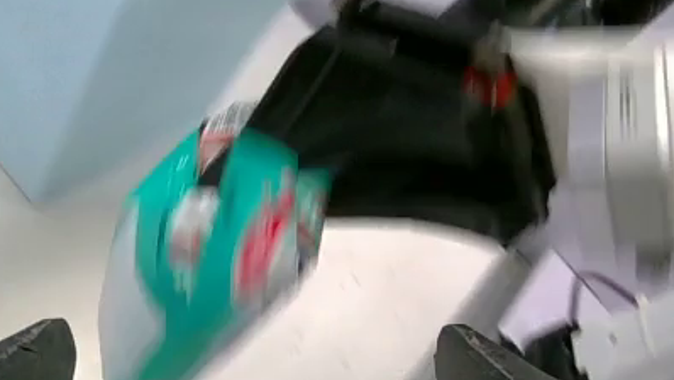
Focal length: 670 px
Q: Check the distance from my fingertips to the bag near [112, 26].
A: 29.1 centimetres.
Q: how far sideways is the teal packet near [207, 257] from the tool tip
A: Left by 1.6 centimetres.
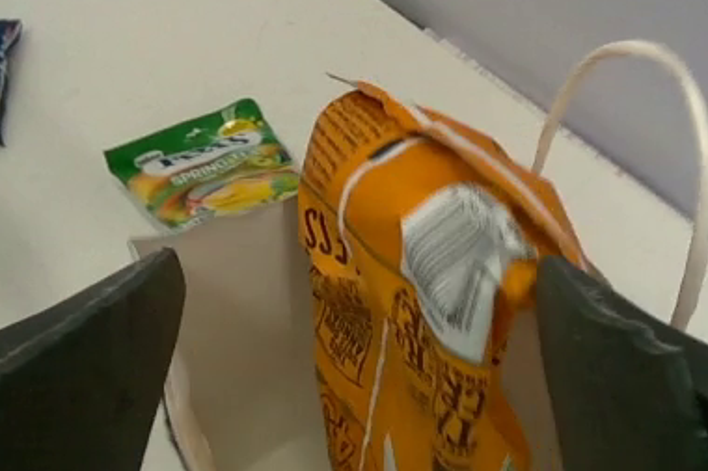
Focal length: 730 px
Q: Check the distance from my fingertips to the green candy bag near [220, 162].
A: 44.7 centimetres.
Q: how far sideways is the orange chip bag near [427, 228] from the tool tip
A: Right by 1.5 centimetres.
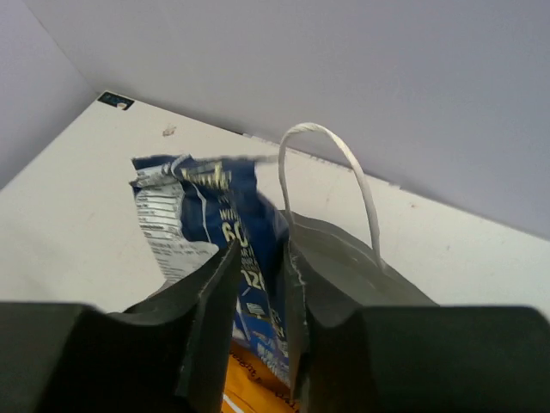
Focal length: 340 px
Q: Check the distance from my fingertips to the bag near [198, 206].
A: 3.7 centimetres.
